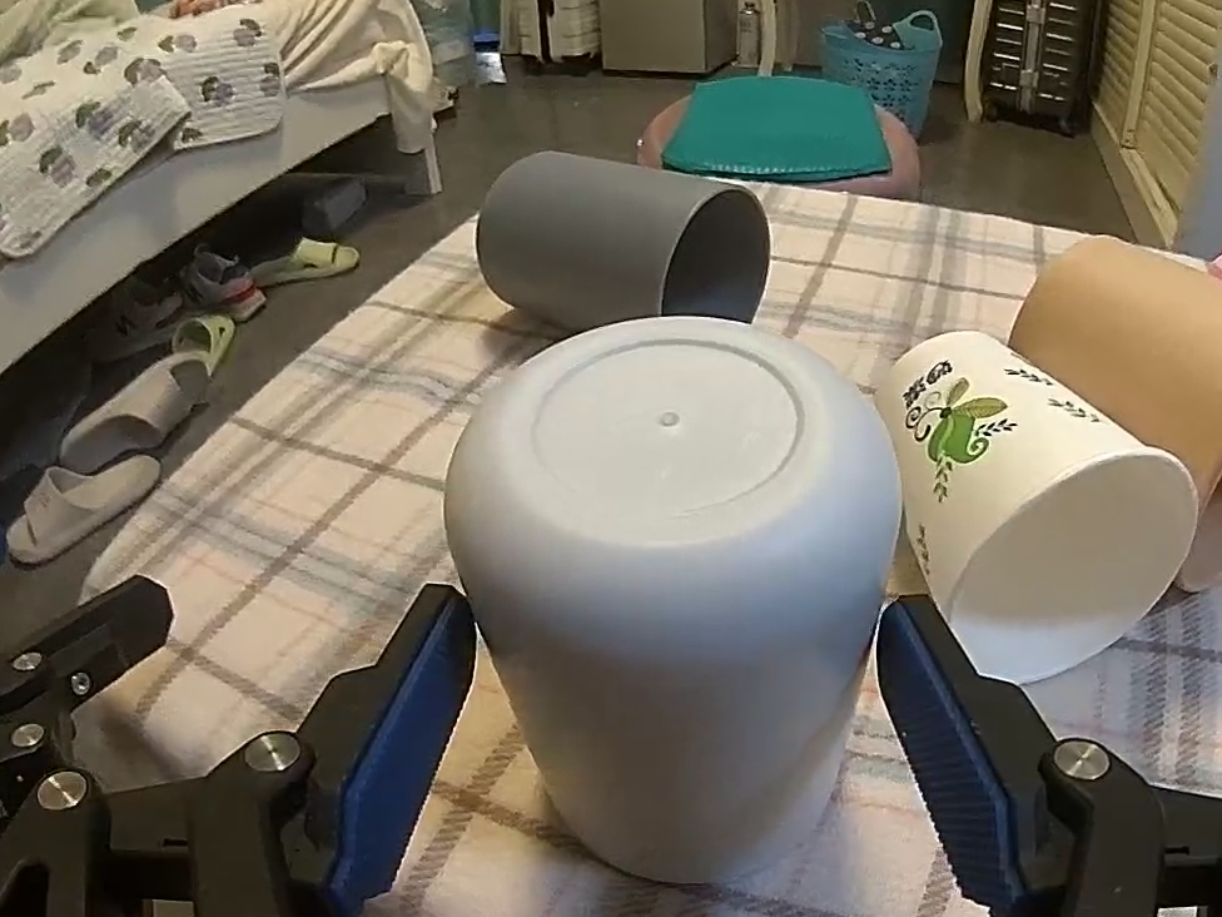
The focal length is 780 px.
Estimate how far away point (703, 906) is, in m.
0.139
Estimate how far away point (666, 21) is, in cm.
244.3
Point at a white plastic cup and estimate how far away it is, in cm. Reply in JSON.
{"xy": [672, 563], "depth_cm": 9.0}
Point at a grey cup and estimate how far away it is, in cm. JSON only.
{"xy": [616, 262], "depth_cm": 26.0}
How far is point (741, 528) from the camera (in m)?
0.093
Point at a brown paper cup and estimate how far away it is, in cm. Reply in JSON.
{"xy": [1192, 400], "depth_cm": 16.0}
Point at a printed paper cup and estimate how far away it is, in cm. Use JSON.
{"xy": [1042, 512], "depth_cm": 14.9}
